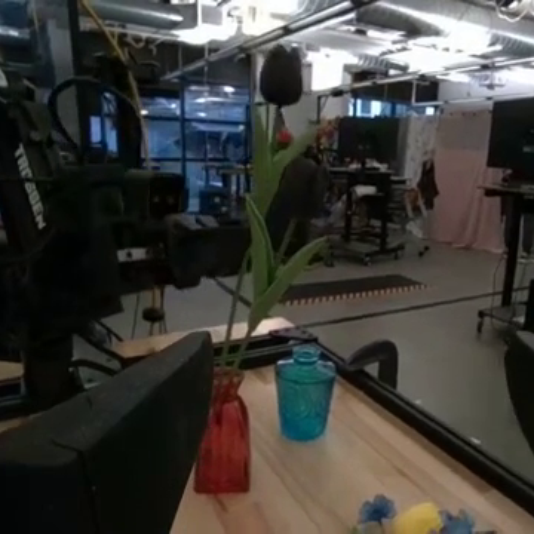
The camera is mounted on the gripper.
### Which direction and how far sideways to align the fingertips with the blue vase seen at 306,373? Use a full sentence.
For the fingers to line up with the blue vase seen at 306,373, the hand should shift 2.5cm to the left.

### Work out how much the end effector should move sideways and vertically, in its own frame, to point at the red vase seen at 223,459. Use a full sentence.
To center the red vase seen at 223,459 on the tool axis, the gripper moves 10.0cm to the left and 26.5cm down.

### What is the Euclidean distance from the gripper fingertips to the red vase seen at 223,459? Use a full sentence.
From the end effector fingertips to the red vase seen at 223,459 it is 38.3cm.

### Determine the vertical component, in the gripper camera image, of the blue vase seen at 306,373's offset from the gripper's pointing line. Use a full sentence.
In the gripper's frame, the blue vase seen at 306,373 sits relative to its pointing line, up or down, at 23.4cm down.

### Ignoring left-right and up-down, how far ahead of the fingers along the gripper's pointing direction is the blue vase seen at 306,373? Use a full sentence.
The fingertips would draw even with the blue vase seen at 306,373 after a forward move of 35.4cm.

